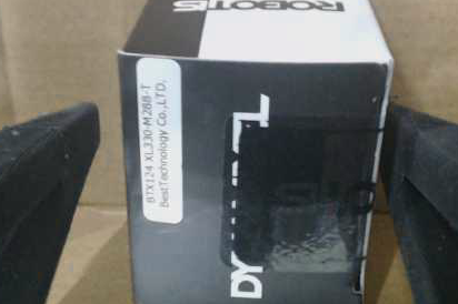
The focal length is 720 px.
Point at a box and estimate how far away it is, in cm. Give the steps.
Position in the image: (256, 72)
Edges: (123, 145), (379, 145)
Span in pixels = 379 − 123 = 256 px
Physical span ≈ 4.7 cm
Distance = focal length × physical span ÷ span in pixels = 720 × 4.7 ÷ 256 = 13.2 cm
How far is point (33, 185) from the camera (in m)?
0.118
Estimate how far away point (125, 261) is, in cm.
18.5
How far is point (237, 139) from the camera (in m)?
0.131
